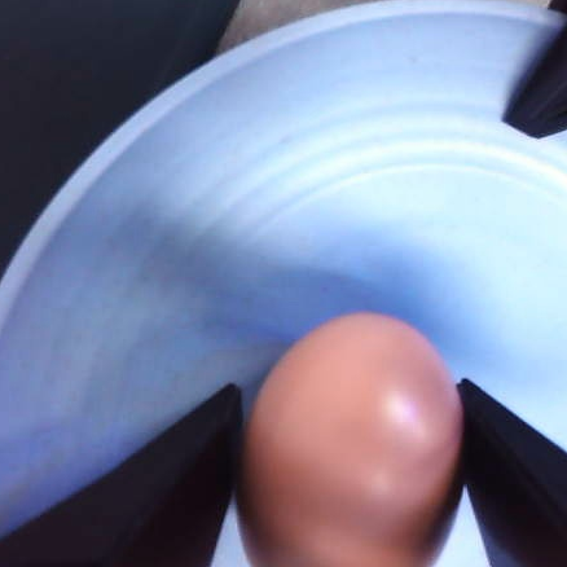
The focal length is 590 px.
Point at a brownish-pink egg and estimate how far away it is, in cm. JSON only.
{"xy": [354, 444], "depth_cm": 10.0}
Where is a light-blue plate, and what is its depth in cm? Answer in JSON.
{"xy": [333, 171], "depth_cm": 13.9}
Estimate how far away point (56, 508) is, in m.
0.08
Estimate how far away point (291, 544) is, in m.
0.10
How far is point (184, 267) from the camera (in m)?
0.13
